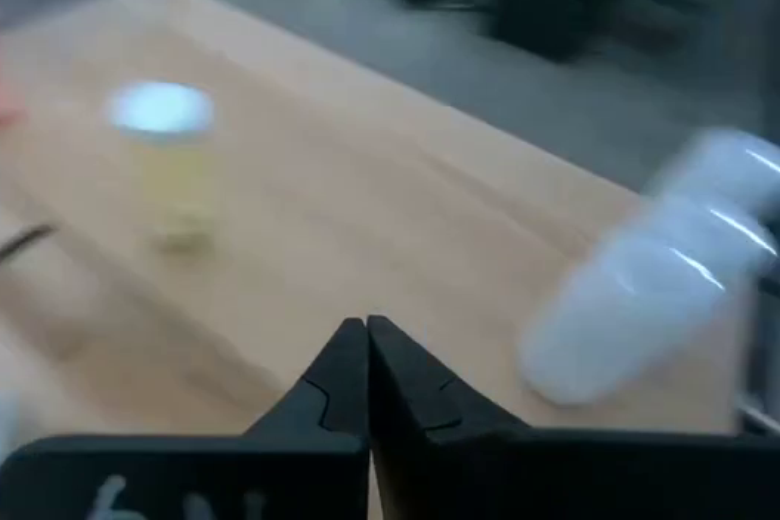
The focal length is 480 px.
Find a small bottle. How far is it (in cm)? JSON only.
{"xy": [163, 111], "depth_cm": 16.2}
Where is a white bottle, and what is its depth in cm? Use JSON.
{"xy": [635, 305], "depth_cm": 16.1}
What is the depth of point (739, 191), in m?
0.17
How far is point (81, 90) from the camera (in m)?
0.26
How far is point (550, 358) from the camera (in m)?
0.18
